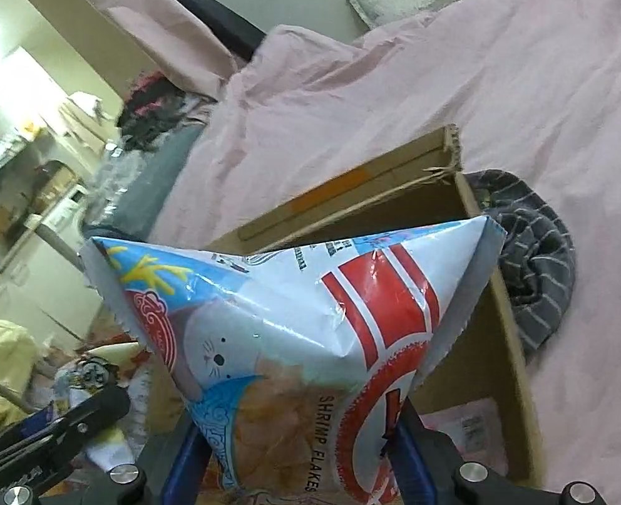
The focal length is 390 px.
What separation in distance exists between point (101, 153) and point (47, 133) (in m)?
0.52

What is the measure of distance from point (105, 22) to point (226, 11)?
23.32 inches

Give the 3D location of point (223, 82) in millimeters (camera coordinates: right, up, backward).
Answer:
(-247, 502, -1033)

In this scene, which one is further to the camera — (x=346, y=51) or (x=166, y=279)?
(x=346, y=51)

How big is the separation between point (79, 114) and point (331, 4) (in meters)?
2.33

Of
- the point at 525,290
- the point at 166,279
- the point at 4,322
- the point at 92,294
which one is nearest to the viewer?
the point at 166,279

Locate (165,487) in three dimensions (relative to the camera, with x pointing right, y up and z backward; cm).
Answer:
(-3.2, -5.1, -6.9)

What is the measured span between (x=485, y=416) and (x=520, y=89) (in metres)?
0.48

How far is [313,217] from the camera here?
0.45 m

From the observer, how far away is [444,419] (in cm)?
24.0

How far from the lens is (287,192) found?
625 millimetres

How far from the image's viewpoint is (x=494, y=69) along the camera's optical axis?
0.56 m

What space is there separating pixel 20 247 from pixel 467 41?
2764mm

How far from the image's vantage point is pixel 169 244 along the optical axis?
1.927 ft

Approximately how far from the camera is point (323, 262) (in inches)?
3.67

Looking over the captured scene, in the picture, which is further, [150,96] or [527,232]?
[150,96]

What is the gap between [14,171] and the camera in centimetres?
250.3

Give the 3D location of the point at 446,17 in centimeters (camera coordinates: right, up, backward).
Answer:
(33.5, 59.3, -78.8)

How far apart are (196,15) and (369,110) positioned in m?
0.75

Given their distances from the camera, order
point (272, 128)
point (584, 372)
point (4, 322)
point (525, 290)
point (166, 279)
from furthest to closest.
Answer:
point (4, 322)
point (272, 128)
point (525, 290)
point (584, 372)
point (166, 279)

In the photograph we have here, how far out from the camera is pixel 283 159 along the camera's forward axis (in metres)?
0.73

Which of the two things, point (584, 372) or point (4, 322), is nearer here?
point (584, 372)

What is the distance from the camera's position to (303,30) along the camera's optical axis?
3.157 ft
